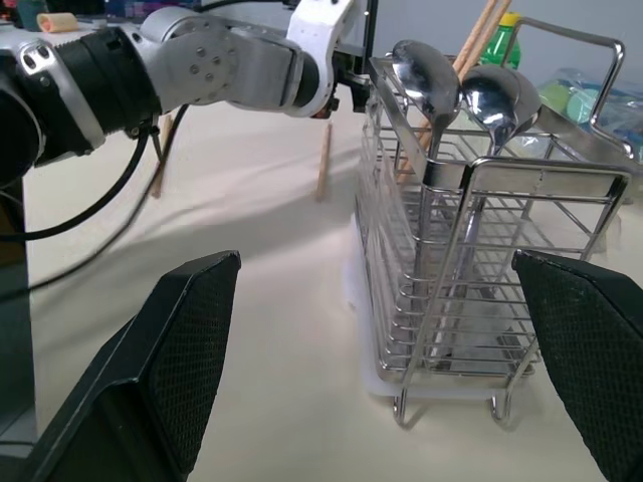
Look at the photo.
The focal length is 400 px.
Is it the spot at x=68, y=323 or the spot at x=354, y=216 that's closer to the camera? Between the spot at x=354, y=216 and the spot at x=68, y=323, the nearer to the camera turns out to be the spot at x=68, y=323.
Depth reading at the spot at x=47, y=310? By my estimate, the spot at x=47, y=310 is 26.1 centimetres from the camera.
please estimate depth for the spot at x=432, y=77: Seen from the camera, the spot at x=432, y=77 lies at a depth of 19.3 centimetres.
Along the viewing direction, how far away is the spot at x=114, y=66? From where the picture was taken, the spot at x=114, y=66 is about 21.3 centimetres away.
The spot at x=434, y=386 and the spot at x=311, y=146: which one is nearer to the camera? Between the spot at x=434, y=386 and the spot at x=311, y=146, the lens is nearest to the spot at x=434, y=386.
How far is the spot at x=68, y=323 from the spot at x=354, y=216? In the real scene, the spot at x=68, y=323 and the spot at x=354, y=216 are separated by 24.2 centimetres, point to point.
